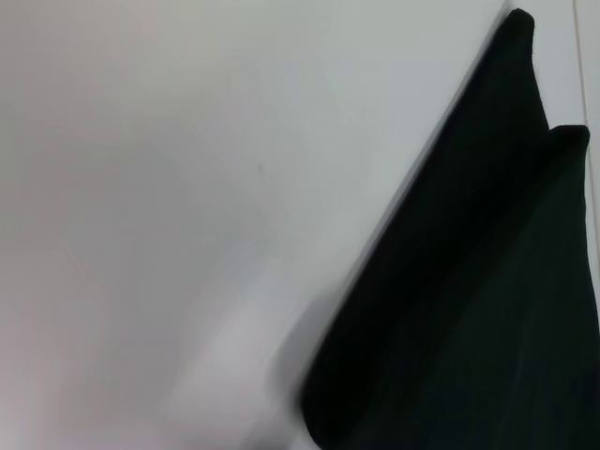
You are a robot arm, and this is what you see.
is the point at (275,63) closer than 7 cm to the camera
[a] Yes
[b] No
b
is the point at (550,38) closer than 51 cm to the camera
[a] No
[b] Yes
b
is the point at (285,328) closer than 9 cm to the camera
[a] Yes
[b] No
b
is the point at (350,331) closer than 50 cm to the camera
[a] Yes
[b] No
a
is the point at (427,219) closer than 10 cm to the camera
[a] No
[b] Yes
a
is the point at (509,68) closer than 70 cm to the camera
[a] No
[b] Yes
b
